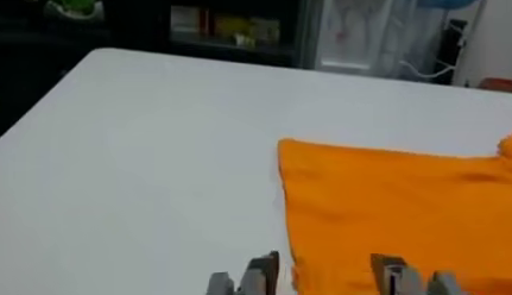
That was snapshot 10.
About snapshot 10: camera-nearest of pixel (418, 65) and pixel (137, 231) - Pixel (137, 231)
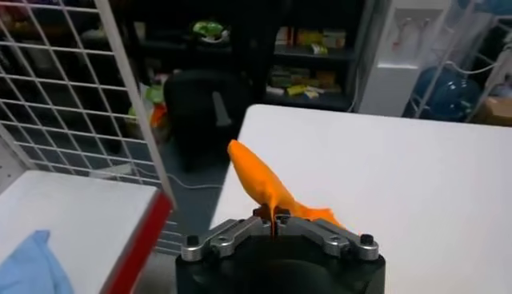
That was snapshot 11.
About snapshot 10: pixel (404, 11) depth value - 200.7cm
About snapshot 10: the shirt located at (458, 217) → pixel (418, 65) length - 197.5cm
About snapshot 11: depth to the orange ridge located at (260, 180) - 24.7cm
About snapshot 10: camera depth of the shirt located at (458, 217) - 39.0cm
